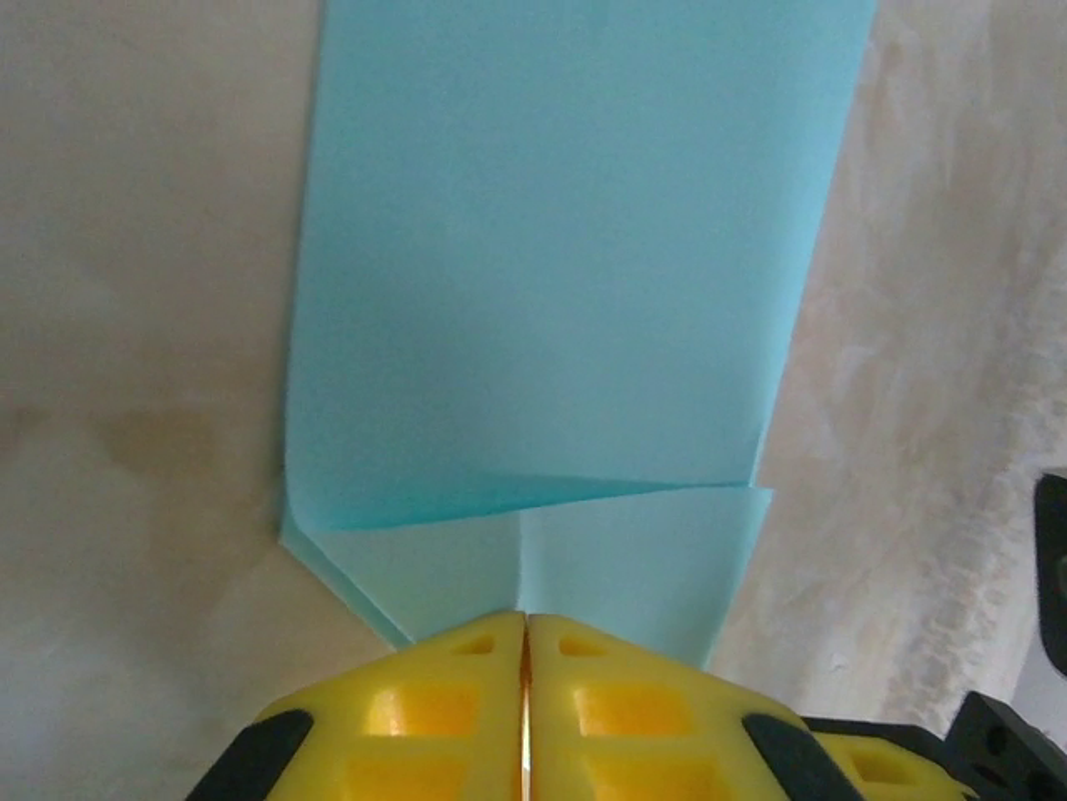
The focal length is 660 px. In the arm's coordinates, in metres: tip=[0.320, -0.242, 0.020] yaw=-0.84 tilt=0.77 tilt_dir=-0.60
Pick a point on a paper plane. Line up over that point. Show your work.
Paper plane: at (567, 251)
Going straight down, the gripper lands at: (503, 629)
Error right in the picture ~ 0.011 m
Error up in the picture ~ 0.054 m
Picture right, in the arm's axes = (cos(yaw), sin(yaw)) = (cos(-0.84), sin(-0.84)) = (0.667, -0.745)
Picture up, in the arm's axes = (-sin(yaw), cos(yaw)) = (0.745, 0.667)
Move = error right * picture right + error up * picture up = 0.011 * (0.667, -0.745) + 0.054 * (0.745, 0.667) = (0.048, 0.028) m
Goal = tip + move = (0.320, -0.242) + (0.048, 0.028) = (0.368, -0.214) m
Length of the move = sqrt(0.048**2 + 0.028**2) = 0.056 m
Lined up to begin with (within 0.02 m)? 0.056 >= 0.02, so no
